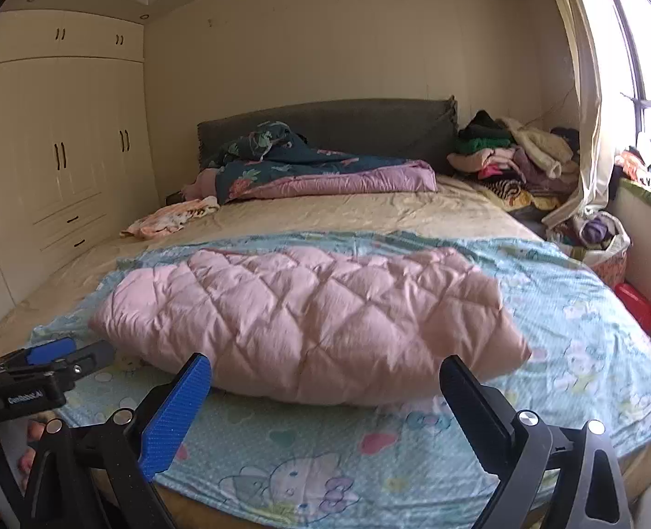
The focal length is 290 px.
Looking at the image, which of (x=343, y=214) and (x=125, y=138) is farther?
(x=125, y=138)

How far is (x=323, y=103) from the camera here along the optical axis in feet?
6.697

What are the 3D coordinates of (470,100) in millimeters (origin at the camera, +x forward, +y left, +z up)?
(1893, -1227, 1419)

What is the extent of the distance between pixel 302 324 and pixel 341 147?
197.8 cm

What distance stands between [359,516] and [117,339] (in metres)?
0.354

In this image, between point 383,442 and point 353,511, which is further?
point 383,442

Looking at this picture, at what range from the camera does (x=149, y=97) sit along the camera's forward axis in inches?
86.09

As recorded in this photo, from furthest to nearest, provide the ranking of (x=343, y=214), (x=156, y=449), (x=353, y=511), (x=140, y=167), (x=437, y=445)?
(x=140, y=167)
(x=343, y=214)
(x=437, y=445)
(x=353, y=511)
(x=156, y=449)

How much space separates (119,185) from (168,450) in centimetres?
286.4

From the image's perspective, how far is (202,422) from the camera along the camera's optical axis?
27.2cm

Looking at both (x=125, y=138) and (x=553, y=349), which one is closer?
(x=553, y=349)

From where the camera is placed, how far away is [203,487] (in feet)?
0.658

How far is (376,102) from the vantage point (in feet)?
6.459

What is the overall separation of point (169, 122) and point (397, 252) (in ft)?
9.070

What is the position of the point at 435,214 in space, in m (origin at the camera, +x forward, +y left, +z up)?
(0.980, -0.405, 0.186)

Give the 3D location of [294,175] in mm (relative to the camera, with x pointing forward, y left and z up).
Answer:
(1441, 165, 468)

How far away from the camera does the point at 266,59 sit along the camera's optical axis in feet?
6.562

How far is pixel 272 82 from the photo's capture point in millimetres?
2083

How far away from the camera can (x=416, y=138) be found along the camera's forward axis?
191.6cm

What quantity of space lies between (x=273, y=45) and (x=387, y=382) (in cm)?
272.6

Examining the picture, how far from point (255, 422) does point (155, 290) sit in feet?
0.792

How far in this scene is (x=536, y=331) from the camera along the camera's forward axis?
34.4cm

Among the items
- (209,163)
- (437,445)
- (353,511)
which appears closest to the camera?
(353,511)
